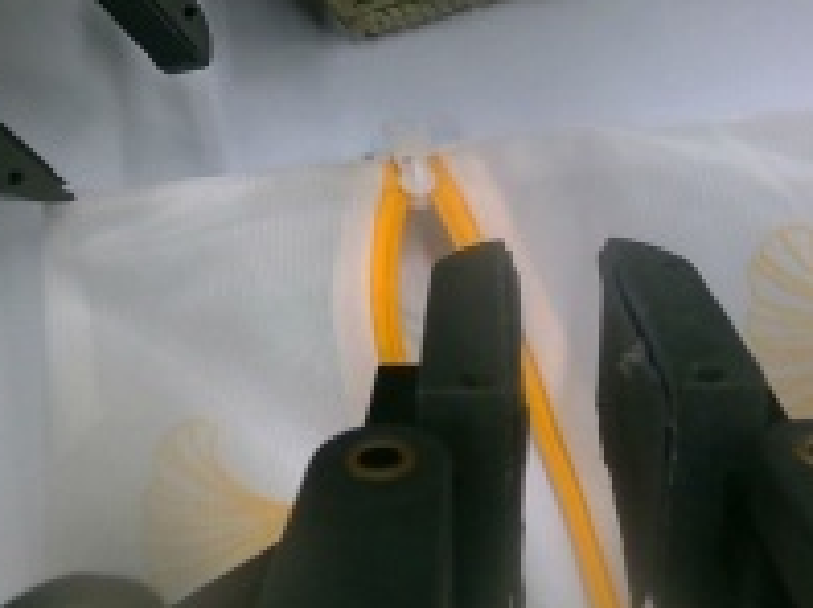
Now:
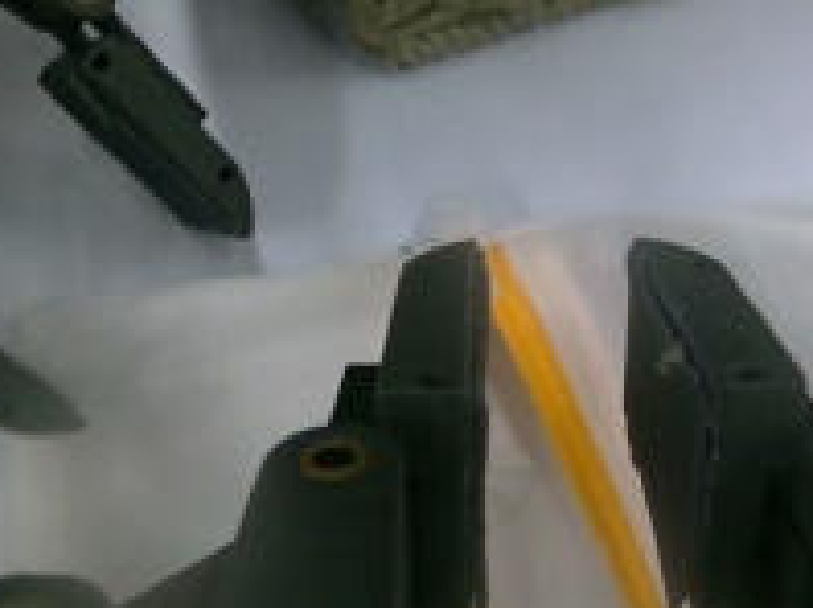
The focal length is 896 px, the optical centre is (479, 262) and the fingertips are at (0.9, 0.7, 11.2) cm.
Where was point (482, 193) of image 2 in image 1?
[427, 123]
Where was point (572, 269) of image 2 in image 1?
[494, 172]
